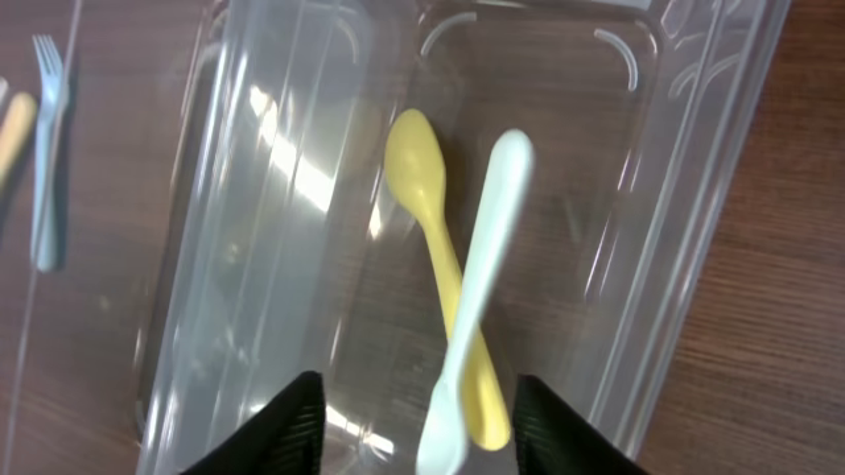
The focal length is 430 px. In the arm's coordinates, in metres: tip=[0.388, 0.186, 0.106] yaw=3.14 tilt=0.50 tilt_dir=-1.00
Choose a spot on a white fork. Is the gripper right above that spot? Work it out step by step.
White fork: at (50, 110)
Where the gripper would land: (487, 306)
Gap right in the picture ≈ -0.303 m
Gap up in the picture ≈ 0.119 m
Picture right, in the arm's axes = (cos(yaw), sin(yaw)) = (cos(3.14), sin(3.14)) = (-1.000, 0.002)
Picture up, in the arm's axes = (-sin(yaw), cos(yaw)) = (-0.002, -1.000)
Move = gap right × picture right + gap up × picture up = -0.303 × (-1.000, 0.002) + 0.119 × (-0.002, -1.000) = (0.303, -0.120) m
New position = tip + move = (0.388, 0.186) + (0.303, -0.120) = (0.691, 0.066) m
Distance to move = √(0.303² + (-0.120)²) = 0.326 m
Lined up (within 0.02 m)? 0.326 ≥ 0.02, so no
